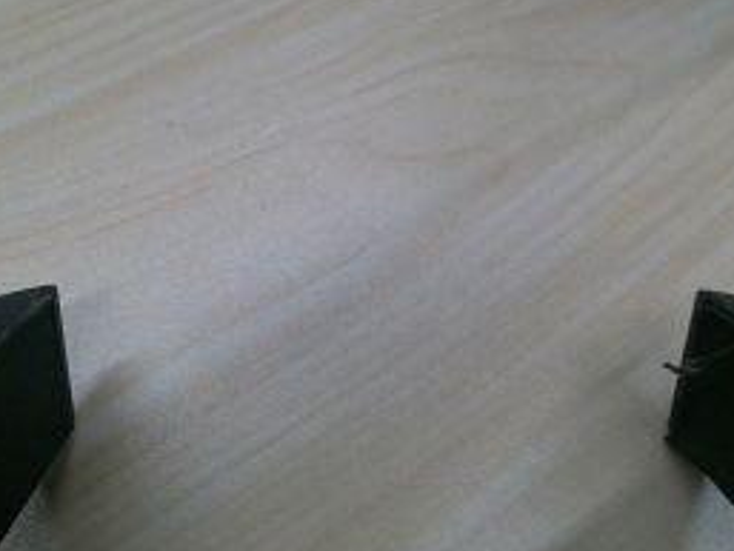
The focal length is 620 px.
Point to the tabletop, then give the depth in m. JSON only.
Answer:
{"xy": [309, 152], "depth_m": 0.121}

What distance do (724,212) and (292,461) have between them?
9.1cm

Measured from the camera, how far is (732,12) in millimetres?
146

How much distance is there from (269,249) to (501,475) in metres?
0.054

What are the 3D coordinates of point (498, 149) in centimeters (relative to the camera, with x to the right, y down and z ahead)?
(2.5, -2.5, 12.4)

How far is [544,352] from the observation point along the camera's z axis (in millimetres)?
106

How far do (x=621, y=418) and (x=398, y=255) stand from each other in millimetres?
45

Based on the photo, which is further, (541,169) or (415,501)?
(541,169)

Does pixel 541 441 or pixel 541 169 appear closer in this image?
pixel 541 441

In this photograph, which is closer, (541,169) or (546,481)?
(546,481)

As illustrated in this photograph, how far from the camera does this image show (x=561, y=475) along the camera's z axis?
97 mm

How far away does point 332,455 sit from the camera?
96 mm

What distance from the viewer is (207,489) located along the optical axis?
92mm

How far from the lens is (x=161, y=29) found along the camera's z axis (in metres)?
0.133

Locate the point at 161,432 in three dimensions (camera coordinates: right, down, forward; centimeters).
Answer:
(-3.2, 2.5, 9.5)

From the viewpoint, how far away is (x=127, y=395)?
9.7 centimetres

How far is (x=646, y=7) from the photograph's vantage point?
145 millimetres

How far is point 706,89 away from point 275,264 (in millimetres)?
97
